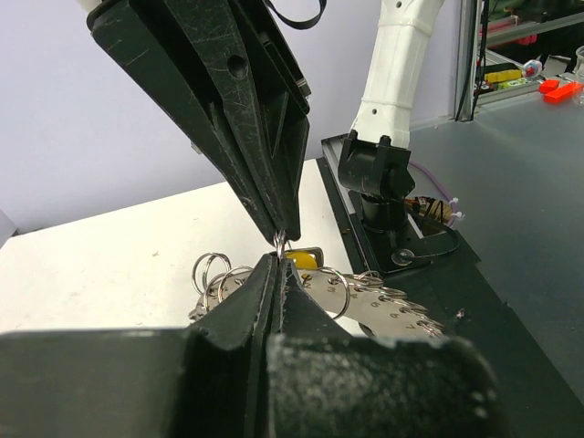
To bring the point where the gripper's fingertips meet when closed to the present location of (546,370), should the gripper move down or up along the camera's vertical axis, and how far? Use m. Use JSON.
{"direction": "down", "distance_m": 0.127}

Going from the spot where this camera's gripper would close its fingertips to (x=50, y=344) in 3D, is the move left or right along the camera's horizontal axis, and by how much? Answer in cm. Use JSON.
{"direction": "left", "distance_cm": 1.8}

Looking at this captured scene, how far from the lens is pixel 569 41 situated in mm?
1163

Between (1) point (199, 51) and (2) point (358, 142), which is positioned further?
(2) point (358, 142)

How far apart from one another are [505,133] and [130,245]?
73.2cm

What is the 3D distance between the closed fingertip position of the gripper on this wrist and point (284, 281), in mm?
37

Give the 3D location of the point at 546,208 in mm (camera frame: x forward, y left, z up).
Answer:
(505, -364, 21)

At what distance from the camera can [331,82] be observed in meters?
0.710

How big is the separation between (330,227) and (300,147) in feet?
1.269

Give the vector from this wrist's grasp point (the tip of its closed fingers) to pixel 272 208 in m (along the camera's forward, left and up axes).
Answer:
(0.015, 0.003, 0.024)

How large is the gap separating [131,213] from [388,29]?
0.596m

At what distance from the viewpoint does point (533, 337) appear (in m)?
0.373

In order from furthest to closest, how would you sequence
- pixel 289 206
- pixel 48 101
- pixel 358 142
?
1. pixel 48 101
2. pixel 358 142
3. pixel 289 206

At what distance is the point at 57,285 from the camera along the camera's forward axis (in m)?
0.622

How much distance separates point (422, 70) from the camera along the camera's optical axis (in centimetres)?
69.3

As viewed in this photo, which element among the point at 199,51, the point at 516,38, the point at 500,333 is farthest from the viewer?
the point at 516,38

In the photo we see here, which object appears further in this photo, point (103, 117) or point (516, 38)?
point (516, 38)

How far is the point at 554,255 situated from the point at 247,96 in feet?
1.519

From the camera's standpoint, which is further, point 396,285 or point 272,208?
point 396,285

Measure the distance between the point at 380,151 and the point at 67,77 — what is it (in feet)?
1.933

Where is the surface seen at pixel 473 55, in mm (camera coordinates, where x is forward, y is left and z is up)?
(662, -341, 313)

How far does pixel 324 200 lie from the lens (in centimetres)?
63.8

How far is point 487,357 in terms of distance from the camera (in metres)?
0.368

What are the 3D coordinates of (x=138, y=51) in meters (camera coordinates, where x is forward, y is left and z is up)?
(0.149, 0.064, 0.072)

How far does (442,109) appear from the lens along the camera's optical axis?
74.6 centimetres

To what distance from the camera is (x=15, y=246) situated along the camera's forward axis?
29.70 inches

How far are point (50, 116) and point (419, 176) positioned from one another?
2.318 ft
